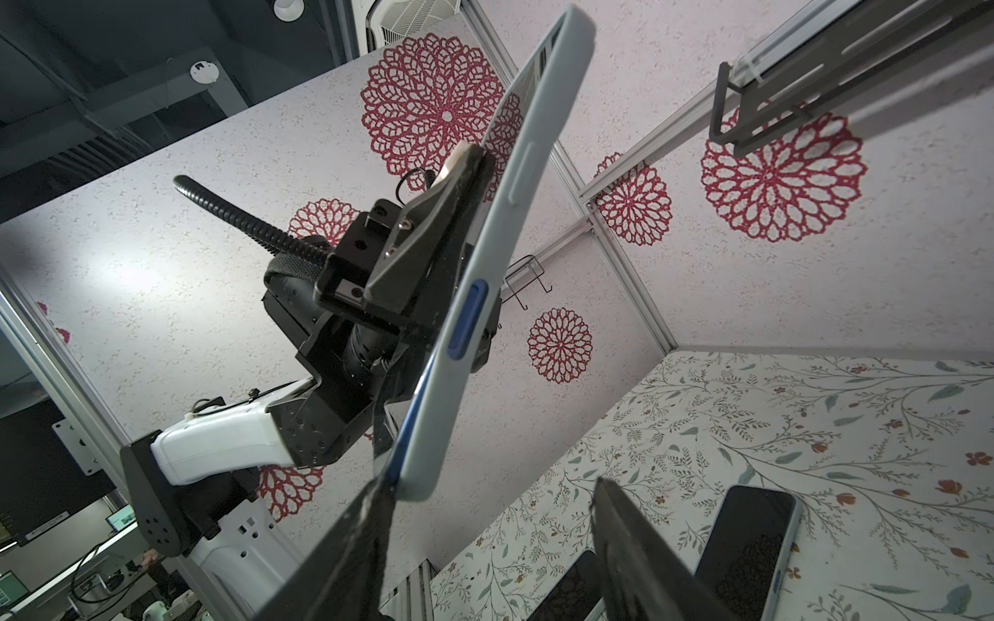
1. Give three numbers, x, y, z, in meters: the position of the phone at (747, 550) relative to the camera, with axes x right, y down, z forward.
(0.264, 0.244, 0.362)
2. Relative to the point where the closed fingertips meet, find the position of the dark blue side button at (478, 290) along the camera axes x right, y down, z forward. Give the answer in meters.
(-0.003, -0.053, -0.001)
